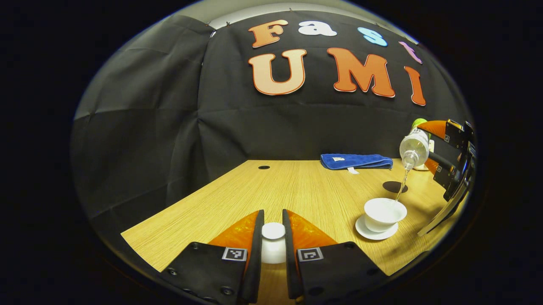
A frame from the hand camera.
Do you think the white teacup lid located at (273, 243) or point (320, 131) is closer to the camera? The white teacup lid located at (273, 243), I think.
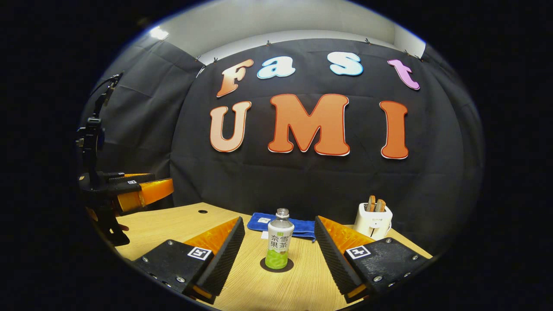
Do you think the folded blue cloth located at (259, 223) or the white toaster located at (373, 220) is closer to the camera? The white toaster, I think.
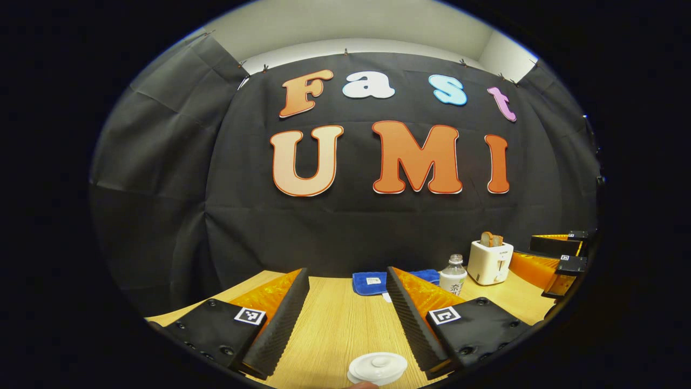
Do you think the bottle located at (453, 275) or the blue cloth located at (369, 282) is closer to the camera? The bottle, I think.
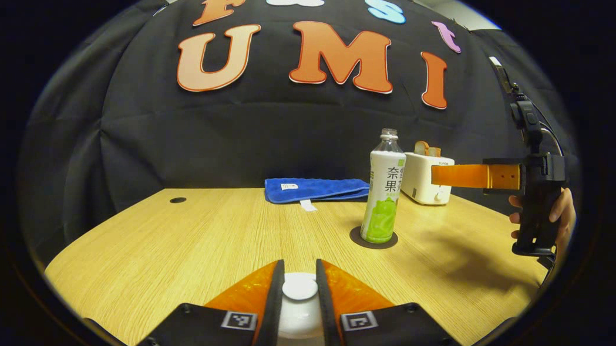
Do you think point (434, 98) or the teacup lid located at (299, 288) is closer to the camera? The teacup lid located at (299, 288), I think.
